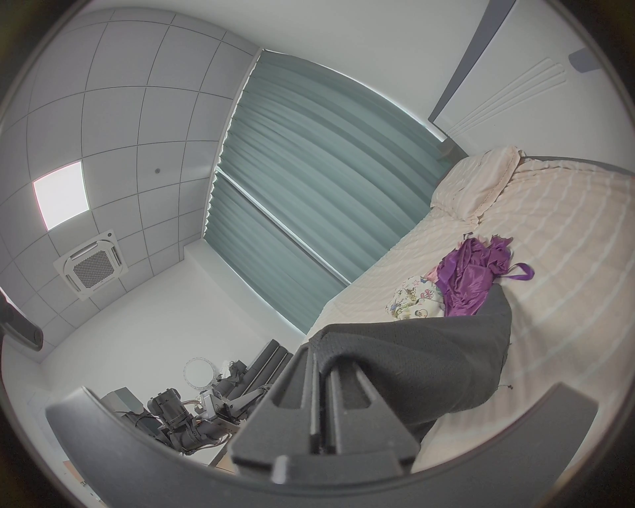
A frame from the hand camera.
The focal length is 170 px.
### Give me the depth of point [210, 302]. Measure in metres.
2.80 m

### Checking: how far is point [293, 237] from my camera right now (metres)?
2.19 m

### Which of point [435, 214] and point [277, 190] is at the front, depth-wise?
point [435, 214]

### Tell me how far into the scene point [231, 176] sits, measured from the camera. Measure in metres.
2.20 m

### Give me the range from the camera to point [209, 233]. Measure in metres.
3.01 m

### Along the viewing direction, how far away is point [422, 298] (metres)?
0.46 m

